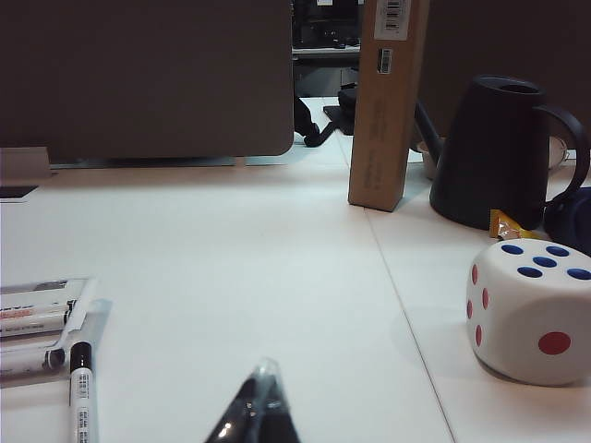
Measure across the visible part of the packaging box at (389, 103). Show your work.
Actual size ≈ 7.2 cm
Opposite edges: (358, 101), (414, 106)
Size in pixels = √((414 − 358)² + (106 − 101)²) = 56 px
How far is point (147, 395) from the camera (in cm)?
30.4
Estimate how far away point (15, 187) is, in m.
0.688
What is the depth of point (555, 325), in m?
0.281
